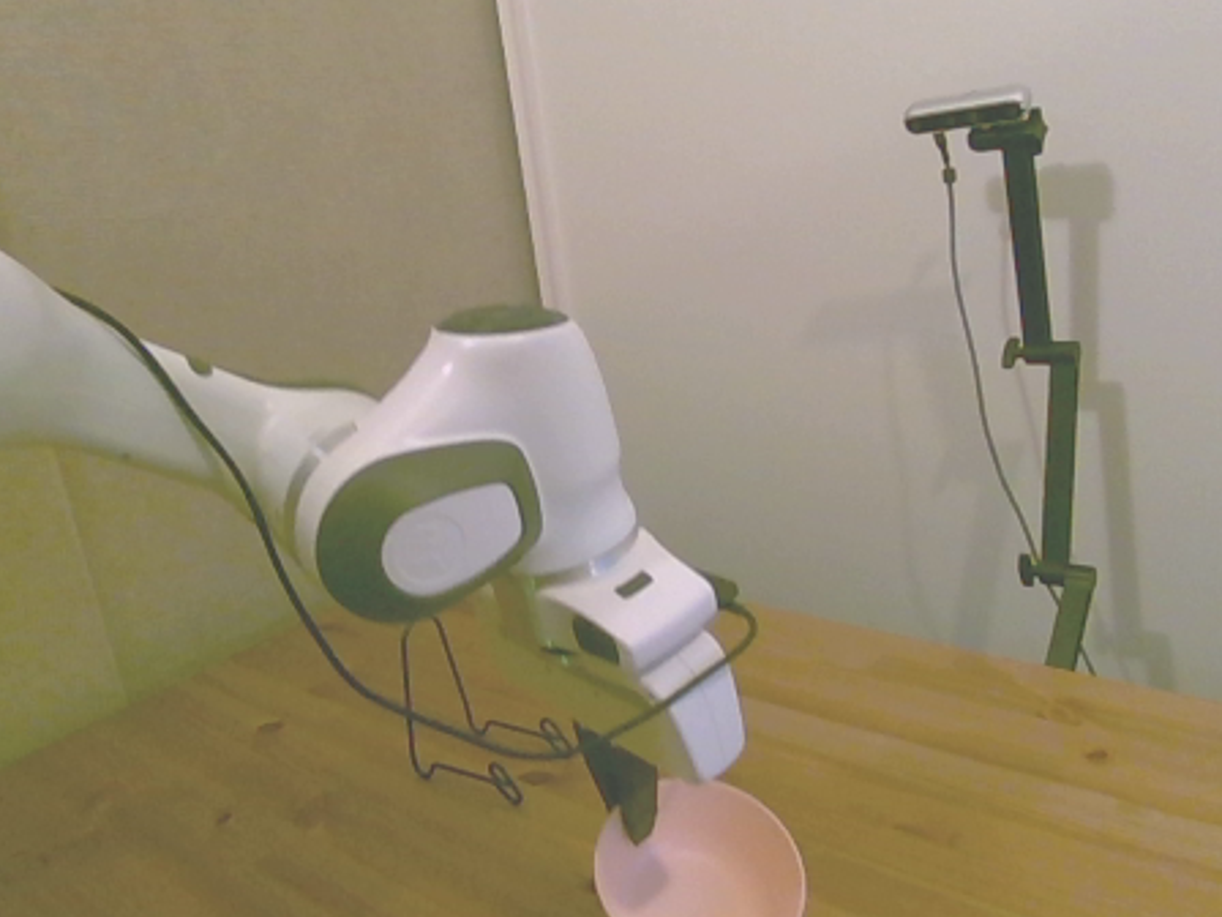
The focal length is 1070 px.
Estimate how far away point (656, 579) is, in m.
0.555
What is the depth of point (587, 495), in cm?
55.2
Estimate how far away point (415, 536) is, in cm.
48.9
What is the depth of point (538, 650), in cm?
63.7
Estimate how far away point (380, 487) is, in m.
0.478
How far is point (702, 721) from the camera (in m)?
0.552
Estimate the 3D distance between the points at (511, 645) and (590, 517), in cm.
14.9
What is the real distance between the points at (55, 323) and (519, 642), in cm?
31.7
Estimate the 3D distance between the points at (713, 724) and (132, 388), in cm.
33.6
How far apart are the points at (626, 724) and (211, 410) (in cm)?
27.8
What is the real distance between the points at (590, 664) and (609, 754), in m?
0.074
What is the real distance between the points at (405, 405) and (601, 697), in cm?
21.0
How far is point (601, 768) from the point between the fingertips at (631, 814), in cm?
4.6
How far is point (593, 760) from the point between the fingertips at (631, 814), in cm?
5.0
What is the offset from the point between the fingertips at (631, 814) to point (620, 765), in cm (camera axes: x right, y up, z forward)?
-0.7, 4.4, -4.1
